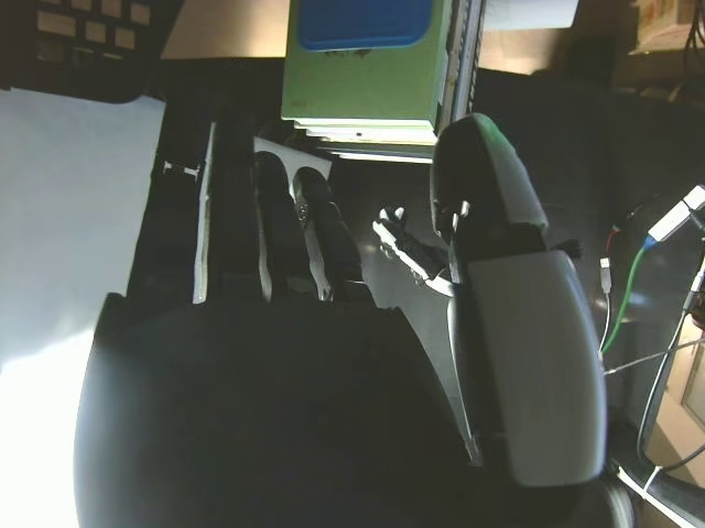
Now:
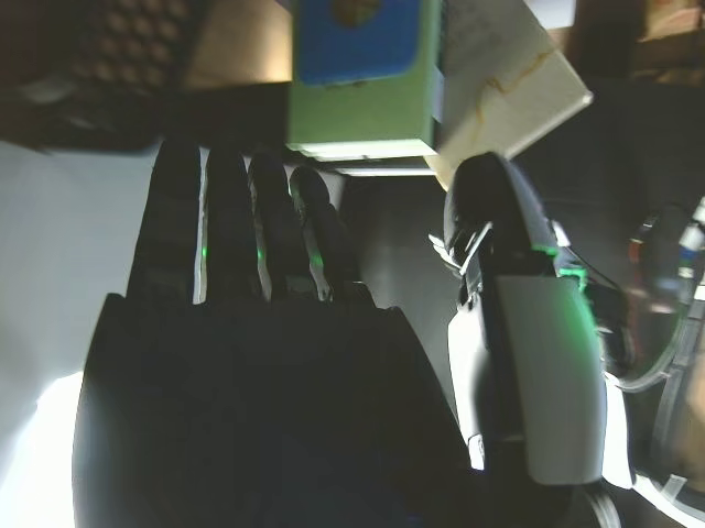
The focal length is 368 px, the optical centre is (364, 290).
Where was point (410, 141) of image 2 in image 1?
[414, 122]
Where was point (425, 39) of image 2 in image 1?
[439, 11]
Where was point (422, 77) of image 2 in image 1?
[433, 51]
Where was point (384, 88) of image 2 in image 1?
[391, 60]
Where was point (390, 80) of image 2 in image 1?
[397, 52]
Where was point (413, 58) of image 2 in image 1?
[424, 30]
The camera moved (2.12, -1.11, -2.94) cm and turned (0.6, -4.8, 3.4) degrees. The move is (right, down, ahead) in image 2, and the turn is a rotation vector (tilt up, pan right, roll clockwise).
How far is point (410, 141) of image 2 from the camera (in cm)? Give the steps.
Same point in image 1: (414, 122)
Lens distortion: small
Corrected for the turn = (414, 122) rotated by (-0.6, 4.8, -3.4) degrees = (435, 121)
Shift in x = 435 - 410 = 25 px
Pixels from centre = 435 - 364 = 71 px
Depth = (focal length · move right - pixels from centre · move ahead) / shift = (368 · 2.12 - 71 · (-2.94)) / 25 = (780.16 - (-208.74)) / 25 = 988.9 / 25 = 39.6 cm
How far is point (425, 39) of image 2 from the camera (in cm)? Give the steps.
Same point in image 1: (439, 11)
Lens distortion: too large to triangulate
Depth by eye ≈ 36.6 cm
